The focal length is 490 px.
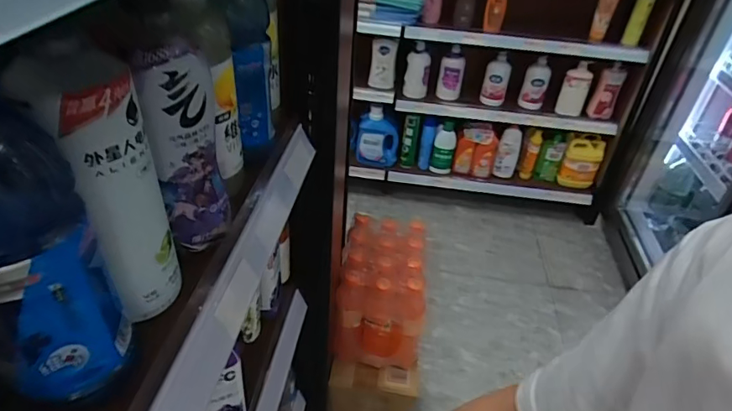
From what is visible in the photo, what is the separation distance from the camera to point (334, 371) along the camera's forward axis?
3.570ft

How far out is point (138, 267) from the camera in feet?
1.048

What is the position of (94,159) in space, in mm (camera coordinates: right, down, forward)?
(-147, -25, 264)

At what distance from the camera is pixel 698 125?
1792mm

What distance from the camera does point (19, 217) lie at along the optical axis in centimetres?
22.5

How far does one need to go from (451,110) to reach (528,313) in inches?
34.14

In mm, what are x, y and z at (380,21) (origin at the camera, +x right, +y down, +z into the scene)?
(52, -653, 1722)

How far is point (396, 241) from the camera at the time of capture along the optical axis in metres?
1.051

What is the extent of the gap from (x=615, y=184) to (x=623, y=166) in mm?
96

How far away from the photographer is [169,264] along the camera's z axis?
0.341 metres

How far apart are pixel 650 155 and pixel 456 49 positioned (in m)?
0.874

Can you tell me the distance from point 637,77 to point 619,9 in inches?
11.03

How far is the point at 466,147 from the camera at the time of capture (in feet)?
6.631

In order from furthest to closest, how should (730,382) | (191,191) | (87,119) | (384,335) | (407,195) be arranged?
(407,195), (384,335), (191,191), (87,119), (730,382)

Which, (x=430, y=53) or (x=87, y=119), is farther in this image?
(x=430, y=53)

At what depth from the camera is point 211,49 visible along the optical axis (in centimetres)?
38.0

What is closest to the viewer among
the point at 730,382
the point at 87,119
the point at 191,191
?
the point at 730,382

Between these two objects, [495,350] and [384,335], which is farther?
[495,350]

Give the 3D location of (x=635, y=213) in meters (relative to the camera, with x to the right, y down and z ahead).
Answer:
(1.180, 0.035, 2.130)

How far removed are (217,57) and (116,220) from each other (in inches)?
6.32

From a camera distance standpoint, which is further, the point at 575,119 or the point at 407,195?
the point at 407,195

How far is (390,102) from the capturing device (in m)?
2.061

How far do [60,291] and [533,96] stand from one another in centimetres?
195.3
